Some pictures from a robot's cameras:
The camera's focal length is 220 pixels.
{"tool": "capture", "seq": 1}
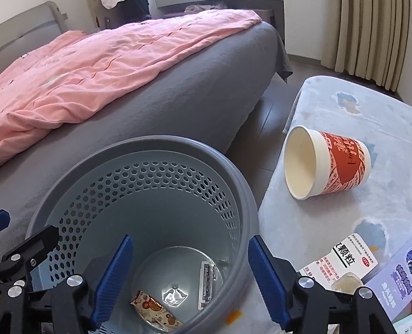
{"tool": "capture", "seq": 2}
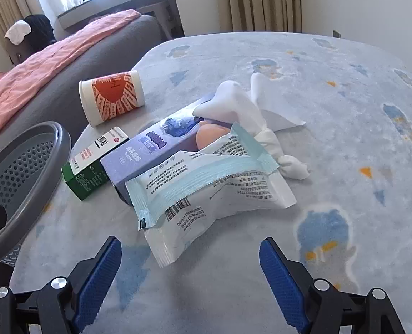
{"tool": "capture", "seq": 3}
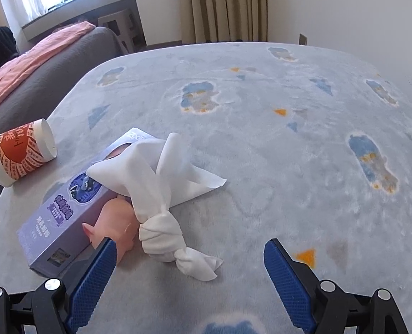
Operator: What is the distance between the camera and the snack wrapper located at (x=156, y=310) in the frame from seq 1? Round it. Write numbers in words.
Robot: thirty-three centimetres
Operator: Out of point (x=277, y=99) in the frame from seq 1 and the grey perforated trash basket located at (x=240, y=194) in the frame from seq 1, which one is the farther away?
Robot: point (x=277, y=99) in the frame from seq 1
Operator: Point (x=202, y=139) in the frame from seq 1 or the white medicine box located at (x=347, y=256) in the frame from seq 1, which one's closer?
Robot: the white medicine box located at (x=347, y=256) in the frame from seq 1
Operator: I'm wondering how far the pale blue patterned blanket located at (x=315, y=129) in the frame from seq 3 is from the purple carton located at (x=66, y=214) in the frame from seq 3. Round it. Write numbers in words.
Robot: twenty-six centimetres
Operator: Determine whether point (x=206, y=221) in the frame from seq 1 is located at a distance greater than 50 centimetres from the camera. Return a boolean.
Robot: false
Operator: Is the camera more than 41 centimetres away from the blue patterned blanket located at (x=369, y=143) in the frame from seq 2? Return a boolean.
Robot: false
